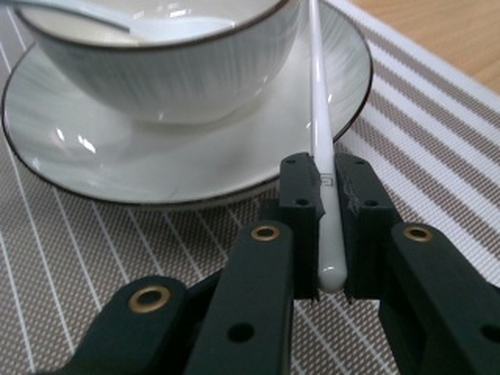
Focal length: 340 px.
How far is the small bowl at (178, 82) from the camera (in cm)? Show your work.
Actual span ~ 8.7 cm
Edges: (53, 61), (283, 61)
Span in pixels = 283 - 53 = 230 px
Distance = focal length * actual span / span in pixels = 340 * 8.7 / 230 = 12.9 cm
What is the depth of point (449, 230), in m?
0.153
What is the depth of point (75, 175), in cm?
14.3
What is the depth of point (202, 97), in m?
0.130
